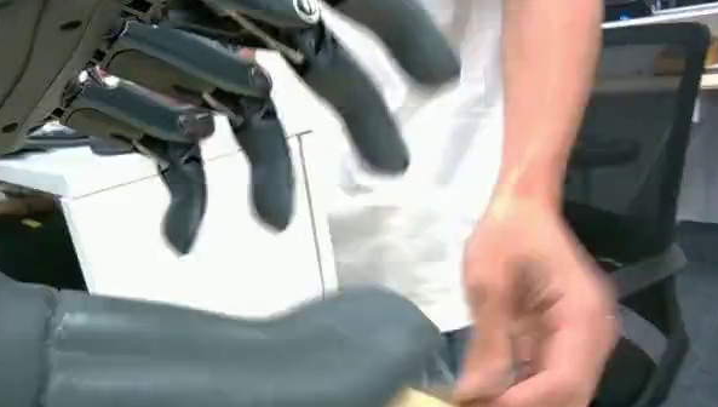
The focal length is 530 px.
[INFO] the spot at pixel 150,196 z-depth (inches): 12.3
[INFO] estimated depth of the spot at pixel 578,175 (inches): 35.8
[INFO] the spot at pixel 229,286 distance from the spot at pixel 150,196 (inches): 3.3
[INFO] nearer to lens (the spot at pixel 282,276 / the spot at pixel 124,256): spot at pixel 124,256
